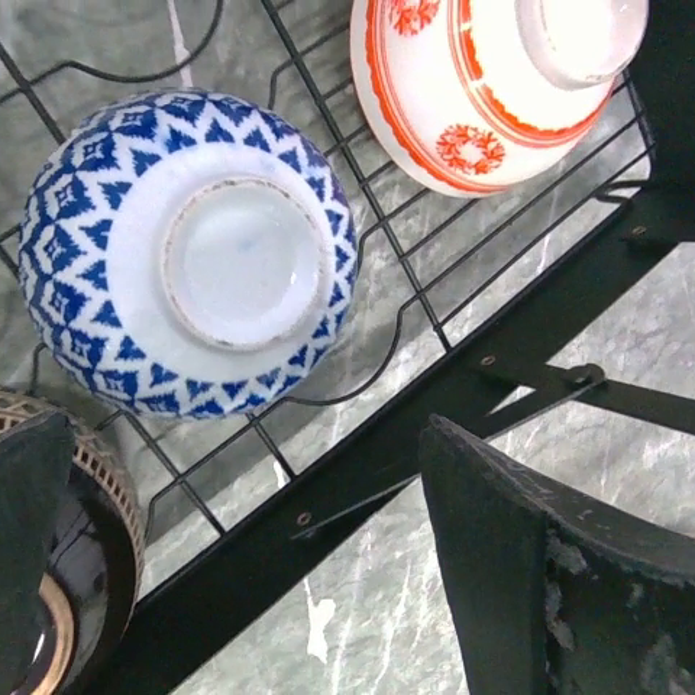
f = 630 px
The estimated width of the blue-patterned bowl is 4.0 inches.
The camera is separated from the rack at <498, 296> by 12.3 inches.
